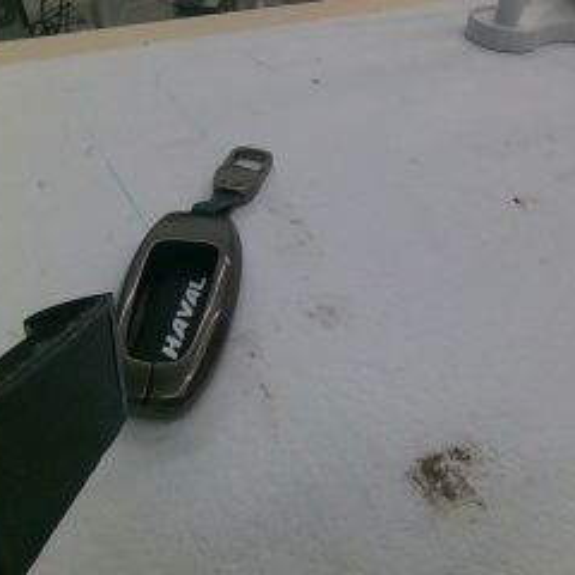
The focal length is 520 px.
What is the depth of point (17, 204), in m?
0.225
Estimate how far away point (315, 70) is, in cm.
35.3
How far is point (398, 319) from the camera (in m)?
0.195
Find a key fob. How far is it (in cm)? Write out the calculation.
Pixel: (183, 281)
Endpoints: (132, 265), (237, 291)
Size in the image = √((237 - 132)² + (291 - 265)²) = 108 px
Actual size ≈ 3.9 cm
Distance from the camera = focal length · actual size / size in the image = 520 · 3.9 / 108 = 18.8 cm
